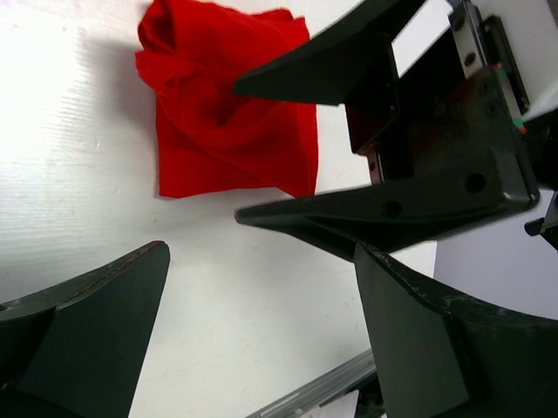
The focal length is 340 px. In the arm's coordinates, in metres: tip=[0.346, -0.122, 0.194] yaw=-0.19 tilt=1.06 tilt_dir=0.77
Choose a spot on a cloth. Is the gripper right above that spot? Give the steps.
Cloth: at (223, 141)
Where the gripper would land: (109, 218)
Offset right in the picture ≈ 0.073 m
Offset up in the picture ≈ 0.062 m
Picture right, in the arm's axes = (cos(yaw), sin(yaw)) = (cos(-0.19), sin(-0.19)) = (0.982, -0.189)
Picture up, in the arm's axes = (-sin(yaw), cos(yaw)) = (0.189, 0.982)
Move = offset right * picture right + offset up * picture up = 0.073 * (0.982, -0.189) + 0.062 * (0.189, 0.982) = (0.083, 0.047) m
New position = tip + move = (0.346, -0.122) + (0.083, 0.047) = (0.429, -0.075) m
Length of the move = sqrt(0.083^2 + 0.047^2) = 0.095 m
Lined up (within 0.02 m)? 0.095 >= 0.02, so no
